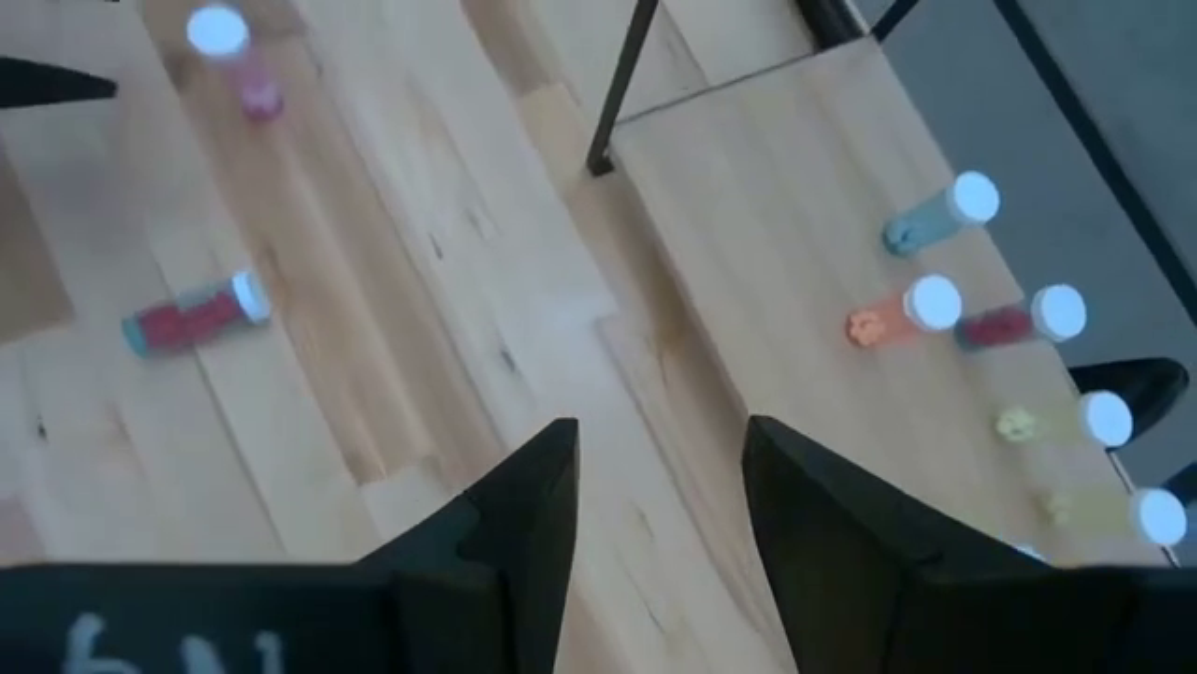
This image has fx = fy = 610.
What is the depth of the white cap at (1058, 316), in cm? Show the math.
Physical span: about 2.8 cm
Opposite edges: (1058, 285), (1058, 341)
Apparent span = 341 - 285 = 56 px
Distance = focal length * physical span / apparent span = 610 * 2.8 / 56 = 30.5 cm
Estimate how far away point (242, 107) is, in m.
0.350
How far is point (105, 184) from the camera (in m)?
0.327
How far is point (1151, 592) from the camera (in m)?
0.034
